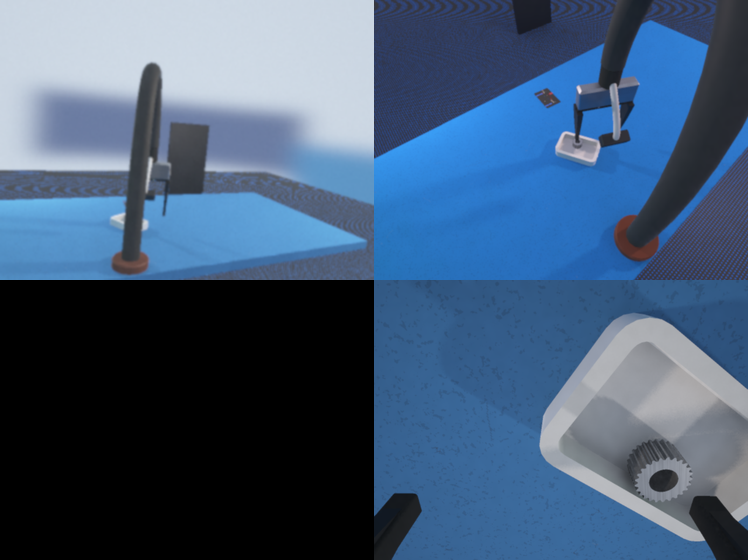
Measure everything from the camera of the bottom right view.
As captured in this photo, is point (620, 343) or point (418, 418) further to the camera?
point (418, 418)

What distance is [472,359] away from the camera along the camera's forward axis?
11.6cm

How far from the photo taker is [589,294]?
0.342ft

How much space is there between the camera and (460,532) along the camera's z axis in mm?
167

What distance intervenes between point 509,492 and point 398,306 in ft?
0.355

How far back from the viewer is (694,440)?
13.2 centimetres

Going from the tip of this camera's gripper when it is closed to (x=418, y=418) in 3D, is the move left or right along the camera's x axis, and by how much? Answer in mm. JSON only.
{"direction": "left", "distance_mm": 70}

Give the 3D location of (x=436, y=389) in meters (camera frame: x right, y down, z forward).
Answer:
(-0.060, -0.015, 0.122)

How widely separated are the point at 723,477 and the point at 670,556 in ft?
0.243

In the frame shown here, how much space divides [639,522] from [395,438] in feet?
0.497

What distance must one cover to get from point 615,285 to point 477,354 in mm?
66

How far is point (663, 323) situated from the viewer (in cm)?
8.9

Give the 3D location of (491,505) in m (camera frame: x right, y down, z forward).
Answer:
(-0.042, 0.052, 0.156)

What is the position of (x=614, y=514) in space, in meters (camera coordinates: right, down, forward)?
(0.034, 0.060, 0.160)

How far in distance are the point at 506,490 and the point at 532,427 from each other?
46mm

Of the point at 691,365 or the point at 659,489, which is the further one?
the point at 659,489

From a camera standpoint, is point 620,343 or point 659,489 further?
point 659,489

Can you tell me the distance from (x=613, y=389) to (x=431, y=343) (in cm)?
8.4

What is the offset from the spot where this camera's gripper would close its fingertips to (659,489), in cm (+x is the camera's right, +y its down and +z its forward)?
(5.1, 0.2, 2.9)

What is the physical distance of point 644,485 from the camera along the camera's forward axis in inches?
4.90

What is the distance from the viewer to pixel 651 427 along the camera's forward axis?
129 mm

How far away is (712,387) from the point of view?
100 millimetres

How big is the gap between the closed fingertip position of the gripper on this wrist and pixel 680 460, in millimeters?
61

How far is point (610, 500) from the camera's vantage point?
0.155 metres
